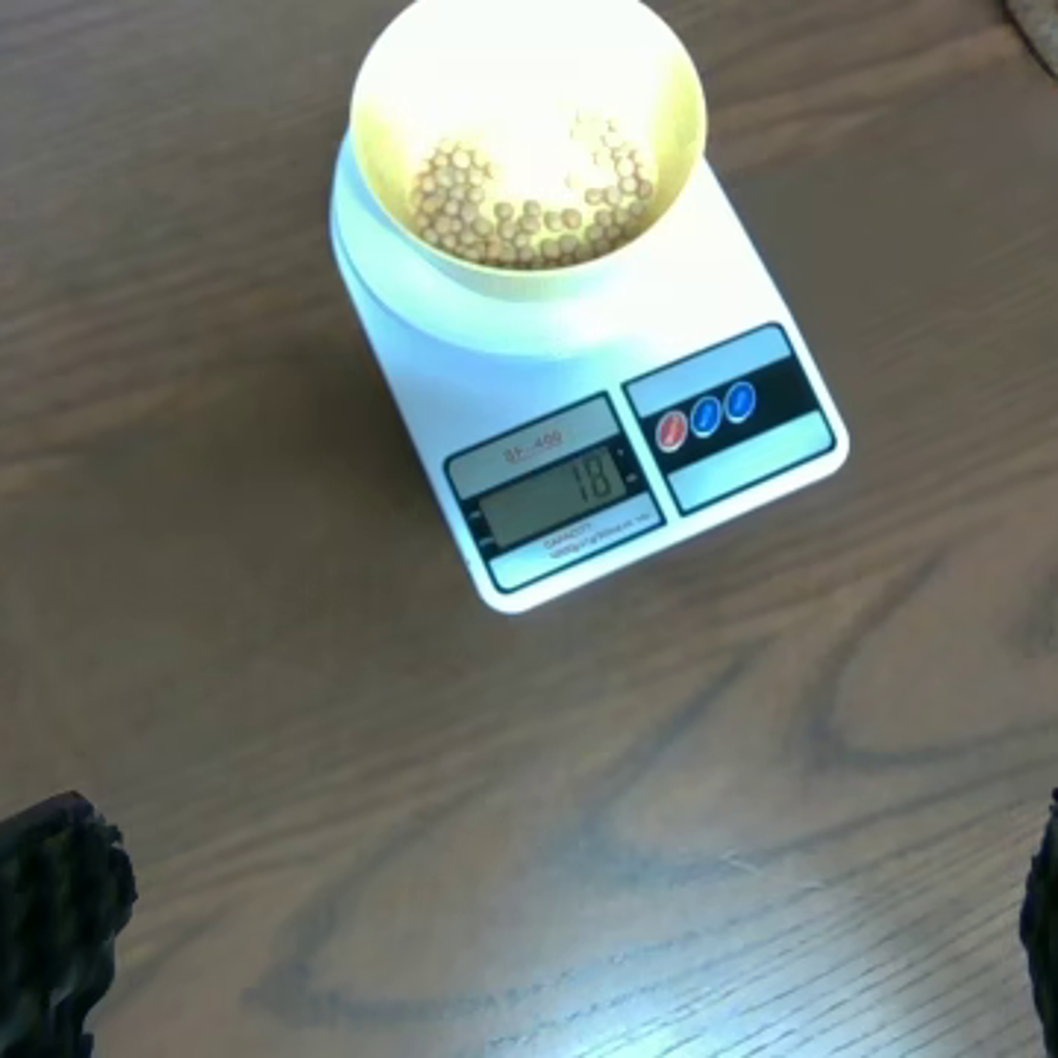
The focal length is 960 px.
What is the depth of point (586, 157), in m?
0.359
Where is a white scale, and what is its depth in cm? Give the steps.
Position in the image: (621, 415)
Edges: (396, 393), (745, 238)
Span in the image = sqrt((745 - 396)^2 + (393 - 238)^2) = 382 px
Physical span: about 14.8 cm
Distance from the camera = focal length * physical span / span in the image = 960 * 14.8 / 382 = 37.2 cm
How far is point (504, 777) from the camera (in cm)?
34.5
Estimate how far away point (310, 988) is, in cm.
32.7
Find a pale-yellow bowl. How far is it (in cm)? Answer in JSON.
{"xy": [483, 72], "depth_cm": 35.0}
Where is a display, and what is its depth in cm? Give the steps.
Position in the image: (574, 486)
Edges: (490, 524), (614, 471)
Span in the image = sqrt((614 - 490)^2 + (524 - 471)^2) = 135 px
Physical span: about 5.0 cm
Distance from the camera = focal length * physical span / span in the image = 960 * 5.0 / 135 = 35.6 cm
